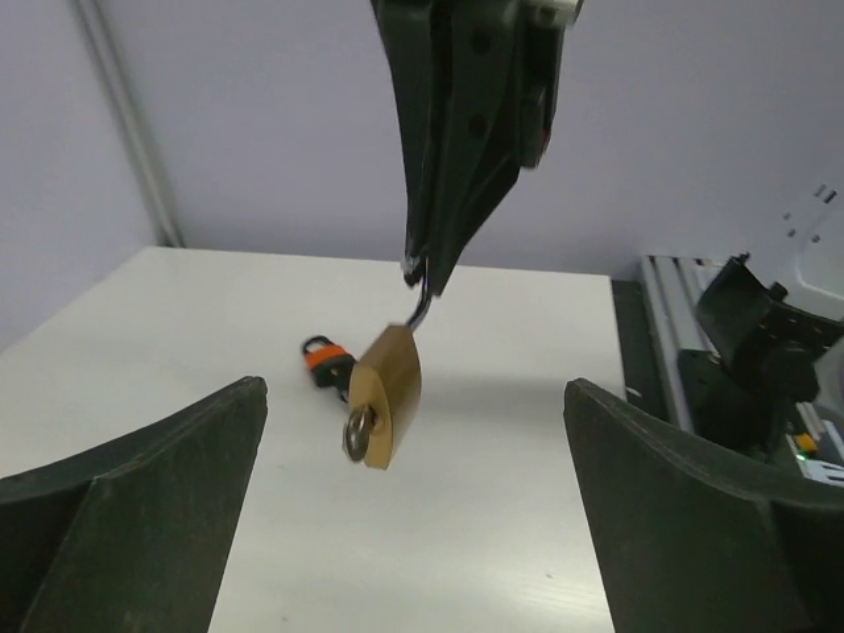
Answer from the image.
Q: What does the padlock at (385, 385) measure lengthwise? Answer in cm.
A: 5.9 centimetres
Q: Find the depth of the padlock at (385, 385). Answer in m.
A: 0.191 metres
